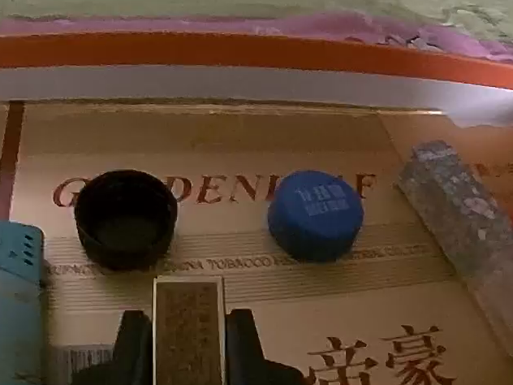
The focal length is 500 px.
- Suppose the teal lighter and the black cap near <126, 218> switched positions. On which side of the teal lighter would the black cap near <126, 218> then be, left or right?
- Left.
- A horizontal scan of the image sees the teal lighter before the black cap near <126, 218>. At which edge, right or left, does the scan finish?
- Right.
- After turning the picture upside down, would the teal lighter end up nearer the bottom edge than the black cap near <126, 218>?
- No.
